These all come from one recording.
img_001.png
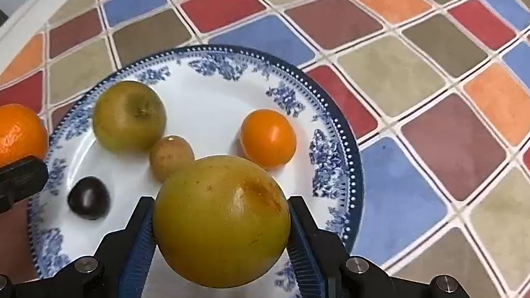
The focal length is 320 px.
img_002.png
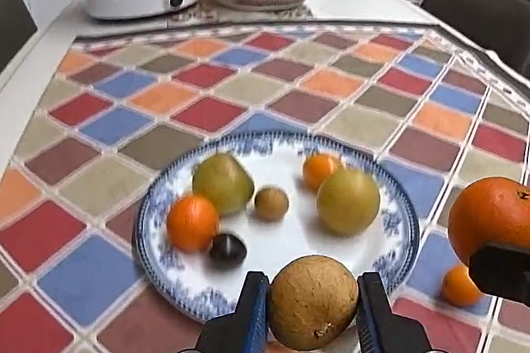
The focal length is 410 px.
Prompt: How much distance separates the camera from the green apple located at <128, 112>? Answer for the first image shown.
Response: Close to 18.5 cm.

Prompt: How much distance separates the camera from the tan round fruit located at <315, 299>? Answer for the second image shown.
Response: Maybe 10.4 cm.

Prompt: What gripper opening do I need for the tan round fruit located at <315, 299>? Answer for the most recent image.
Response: My estimate is 2.4 cm.

